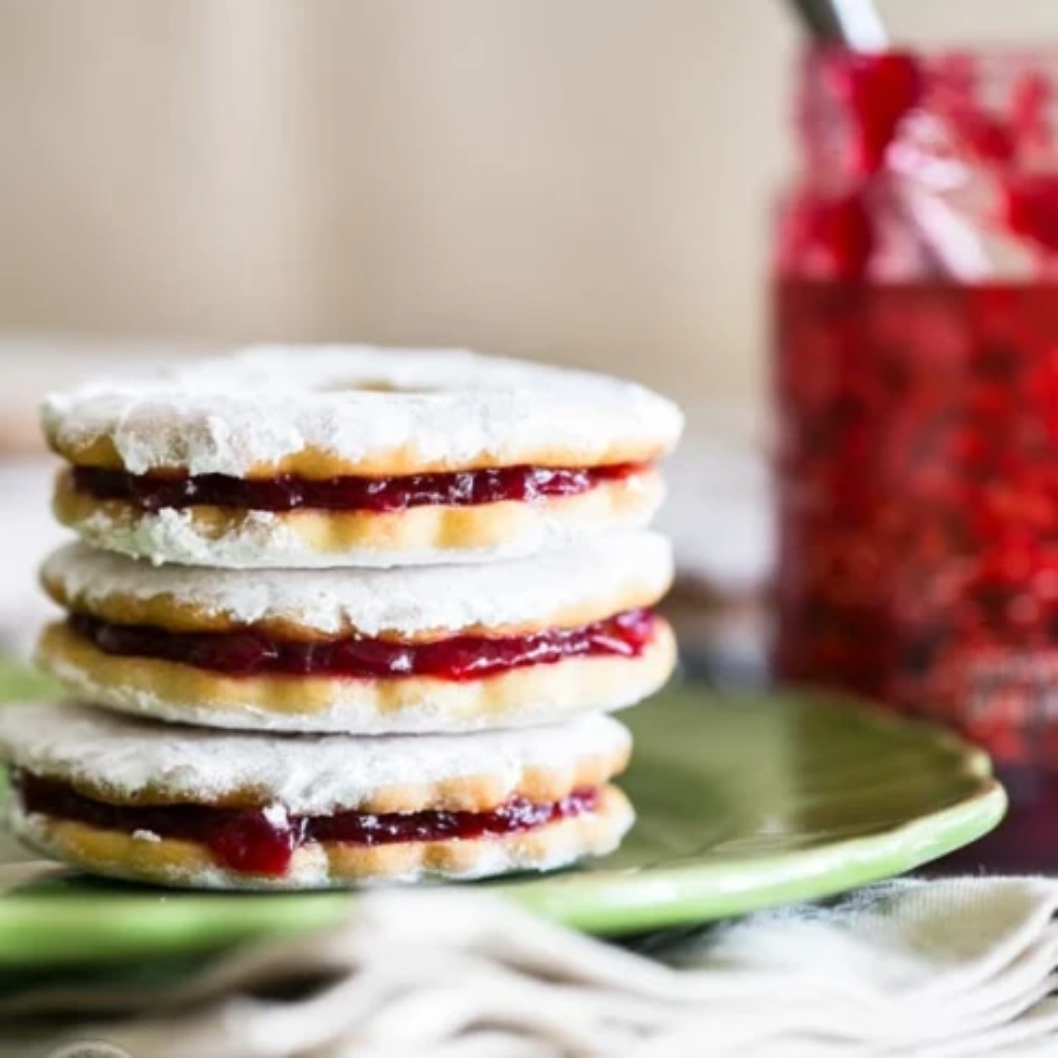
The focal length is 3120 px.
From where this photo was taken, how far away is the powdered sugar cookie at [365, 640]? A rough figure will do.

12 in

